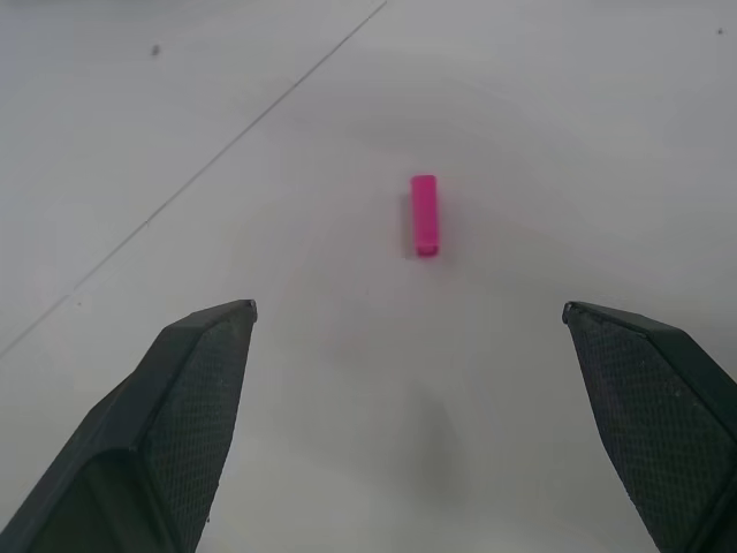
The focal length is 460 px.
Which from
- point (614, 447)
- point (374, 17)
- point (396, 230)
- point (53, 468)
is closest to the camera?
point (53, 468)

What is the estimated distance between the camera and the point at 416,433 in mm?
155

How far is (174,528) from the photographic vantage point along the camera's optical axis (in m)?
0.063

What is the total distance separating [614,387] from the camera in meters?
0.082

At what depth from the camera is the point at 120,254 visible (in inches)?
9.29

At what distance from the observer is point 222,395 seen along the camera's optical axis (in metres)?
0.081

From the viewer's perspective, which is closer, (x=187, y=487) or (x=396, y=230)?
(x=187, y=487)

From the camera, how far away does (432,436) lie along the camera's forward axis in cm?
15.4

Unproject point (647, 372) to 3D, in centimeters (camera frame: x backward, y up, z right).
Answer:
(-7.2, -1.5, 4.5)

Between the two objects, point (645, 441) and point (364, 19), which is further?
point (364, 19)

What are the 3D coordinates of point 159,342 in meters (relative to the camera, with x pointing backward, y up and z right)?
(-0.073, -0.010, -0.034)

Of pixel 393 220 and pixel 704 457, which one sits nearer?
pixel 704 457

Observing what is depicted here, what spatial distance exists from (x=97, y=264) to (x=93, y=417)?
20.5 cm

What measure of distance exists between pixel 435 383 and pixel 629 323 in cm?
9.1

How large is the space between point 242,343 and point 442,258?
0.383ft

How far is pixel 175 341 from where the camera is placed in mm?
73

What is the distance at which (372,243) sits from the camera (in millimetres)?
204

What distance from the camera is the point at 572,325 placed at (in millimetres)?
98

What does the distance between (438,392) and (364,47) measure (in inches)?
8.56

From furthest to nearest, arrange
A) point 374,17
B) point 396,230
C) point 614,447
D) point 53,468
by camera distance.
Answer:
point 374,17, point 396,230, point 614,447, point 53,468

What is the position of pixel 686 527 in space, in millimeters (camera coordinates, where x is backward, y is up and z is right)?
(-63, -35, 44)

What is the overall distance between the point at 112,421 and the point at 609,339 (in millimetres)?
82
